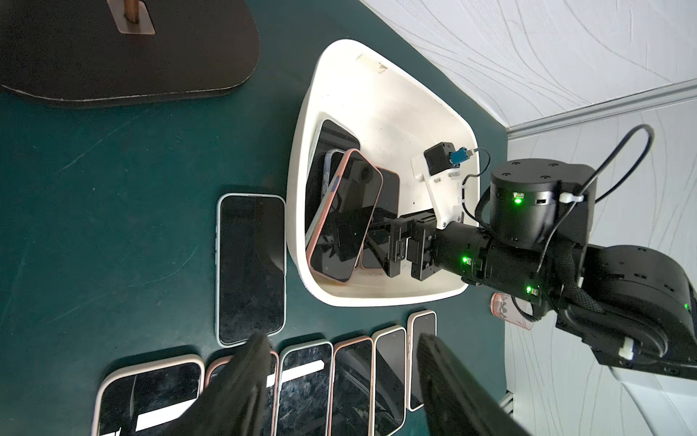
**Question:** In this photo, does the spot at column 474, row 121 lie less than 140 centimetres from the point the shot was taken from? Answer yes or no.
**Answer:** Yes.

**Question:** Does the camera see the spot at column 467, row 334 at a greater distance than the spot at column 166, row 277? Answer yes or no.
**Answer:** Yes.

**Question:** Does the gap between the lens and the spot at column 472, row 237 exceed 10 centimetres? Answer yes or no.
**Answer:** Yes.

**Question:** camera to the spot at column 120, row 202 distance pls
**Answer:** 20.7 centimetres.

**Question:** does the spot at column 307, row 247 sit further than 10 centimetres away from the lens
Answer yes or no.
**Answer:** Yes.

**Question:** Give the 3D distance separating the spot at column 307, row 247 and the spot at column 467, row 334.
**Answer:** 47.7 centimetres.

